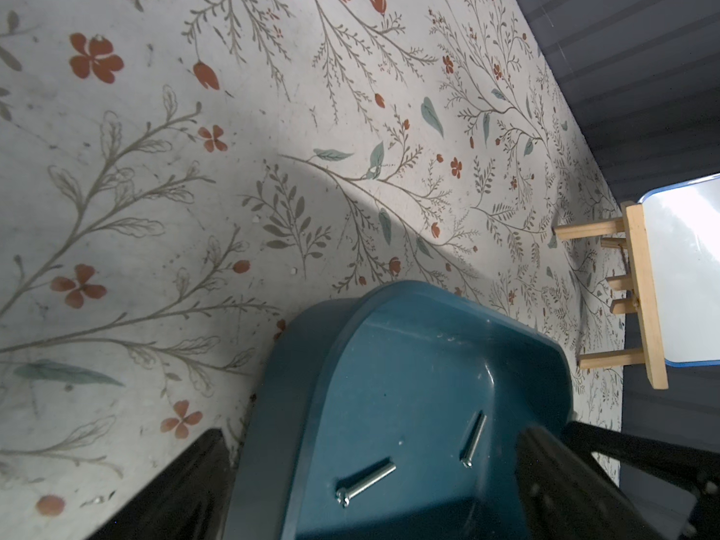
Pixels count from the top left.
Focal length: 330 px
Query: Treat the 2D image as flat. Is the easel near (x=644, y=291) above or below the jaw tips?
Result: above
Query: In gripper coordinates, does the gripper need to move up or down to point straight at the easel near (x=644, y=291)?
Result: down
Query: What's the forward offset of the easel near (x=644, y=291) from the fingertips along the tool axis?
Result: 25 centimeters
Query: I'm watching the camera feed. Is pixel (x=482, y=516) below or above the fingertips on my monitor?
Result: below
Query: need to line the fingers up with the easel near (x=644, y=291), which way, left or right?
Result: right
